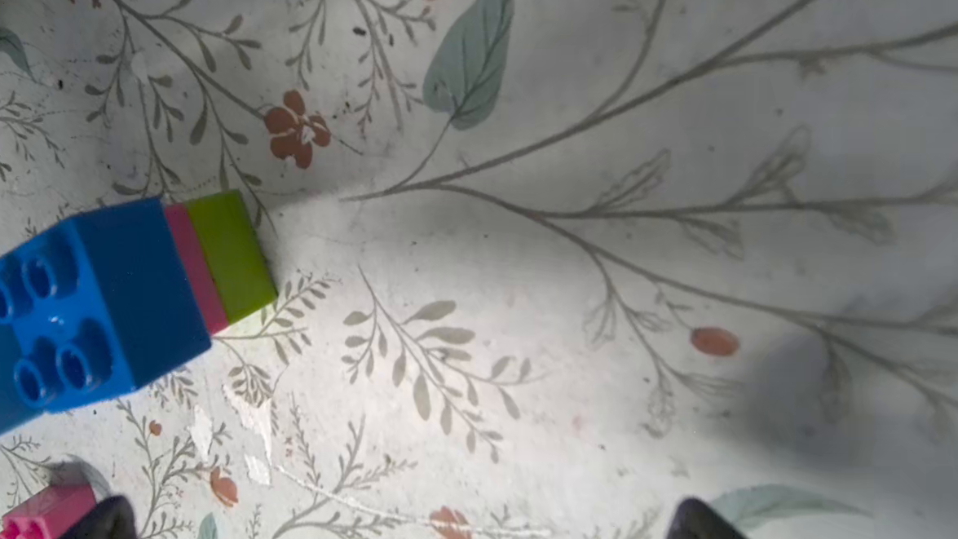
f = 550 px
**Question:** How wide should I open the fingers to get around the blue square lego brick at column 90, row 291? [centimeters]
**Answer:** 3.5 centimeters

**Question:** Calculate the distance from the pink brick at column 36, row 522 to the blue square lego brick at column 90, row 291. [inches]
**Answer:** 6.6 inches

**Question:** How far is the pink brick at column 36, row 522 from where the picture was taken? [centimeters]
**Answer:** 20.6 centimeters

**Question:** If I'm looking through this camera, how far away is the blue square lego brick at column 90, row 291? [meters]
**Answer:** 0.098 meters

